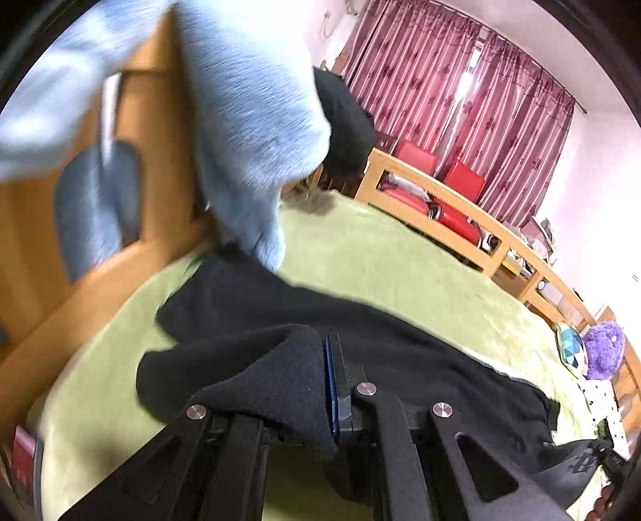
[INFO] camera-to-point at column 175, row 253 distance: 37 cm
[INFO] straight-line distance the point at column 391, row 231 to the point at column 460, row 383: 61 cm
[INFO] real distance the point at column 333, row 214 to the point at column 476, row 160: 189 cm
[INFO] the point at column 476, row 160 distance to camera: 173 cm
